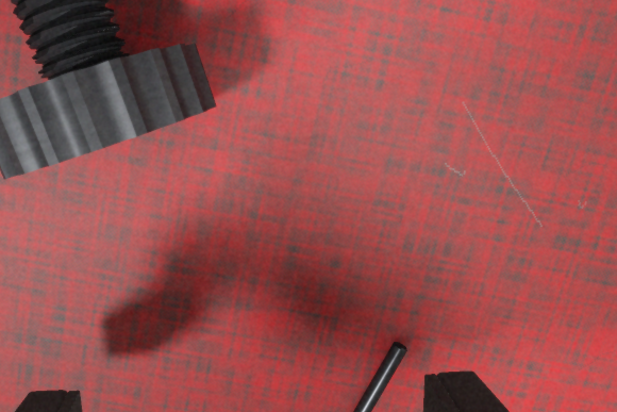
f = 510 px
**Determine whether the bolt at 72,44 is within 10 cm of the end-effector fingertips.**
Yes

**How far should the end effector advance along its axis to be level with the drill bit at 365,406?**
1.6 cm forward.

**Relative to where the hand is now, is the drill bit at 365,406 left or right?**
Right, judging by the image.

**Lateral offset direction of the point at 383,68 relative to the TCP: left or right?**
I'd say right.

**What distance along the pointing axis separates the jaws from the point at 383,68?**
Something like 2.1 cm.

